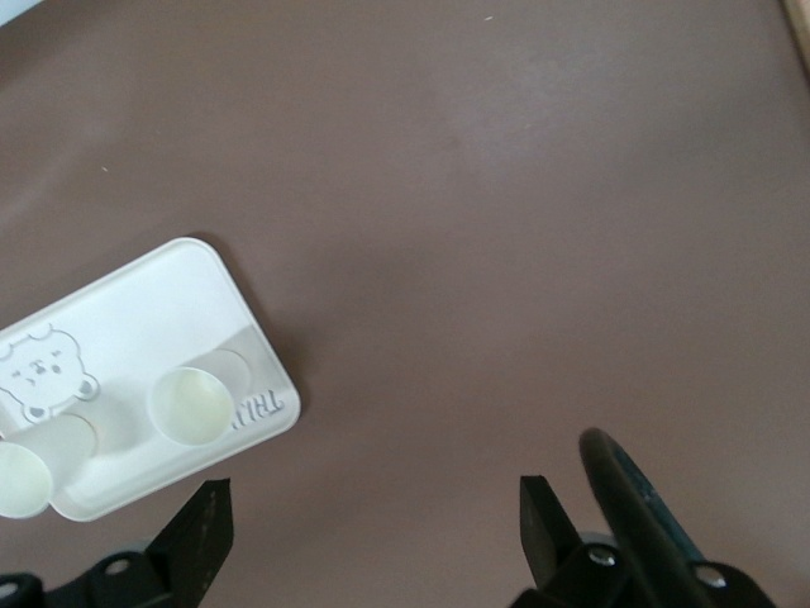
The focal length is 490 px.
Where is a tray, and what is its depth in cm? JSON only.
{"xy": [139, 318], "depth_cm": 49.2}
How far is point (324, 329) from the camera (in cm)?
49.6
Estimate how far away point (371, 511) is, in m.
0.540
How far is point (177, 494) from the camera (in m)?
0.541
